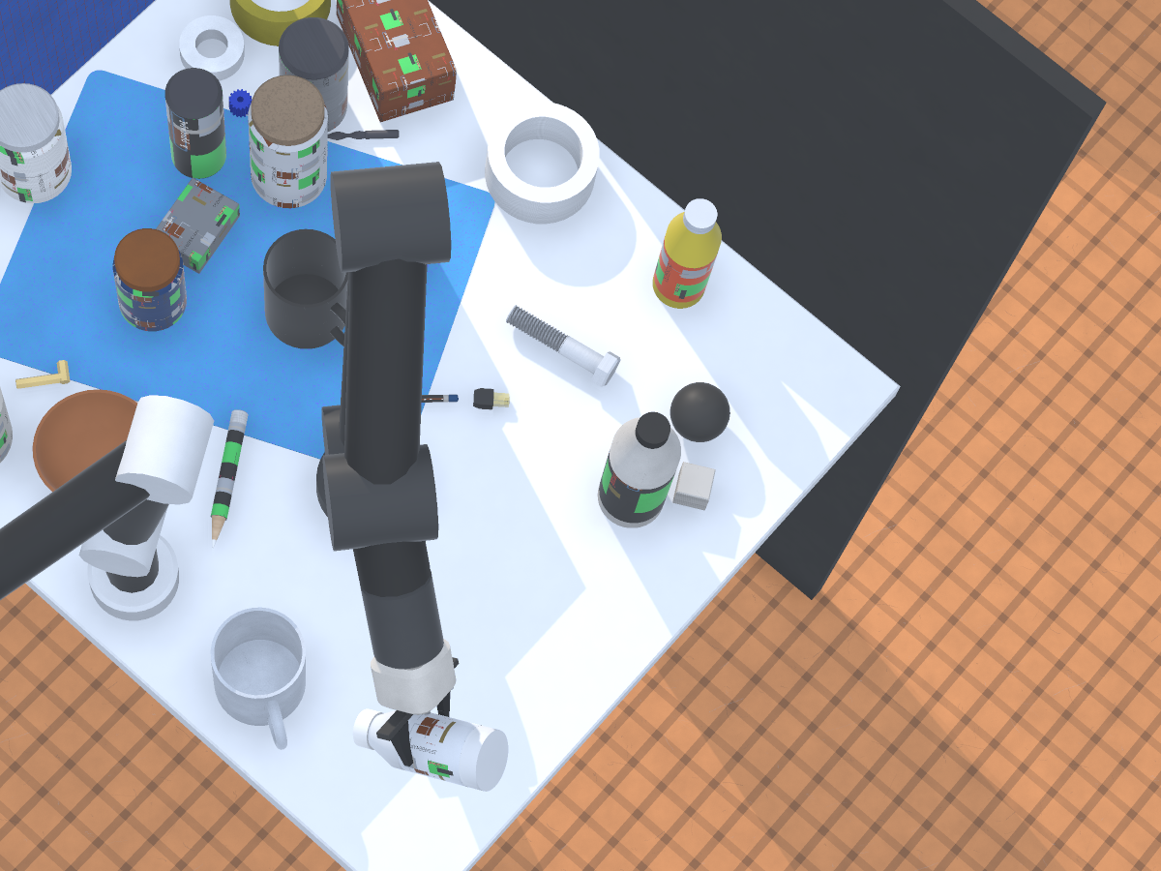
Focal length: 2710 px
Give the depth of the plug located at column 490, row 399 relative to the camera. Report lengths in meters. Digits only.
2.56

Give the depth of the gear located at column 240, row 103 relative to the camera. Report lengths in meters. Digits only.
2.64

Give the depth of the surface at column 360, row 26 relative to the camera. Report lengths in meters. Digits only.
2.63

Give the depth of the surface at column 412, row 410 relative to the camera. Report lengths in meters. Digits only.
1.94

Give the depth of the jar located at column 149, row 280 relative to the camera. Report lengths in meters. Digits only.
2.47

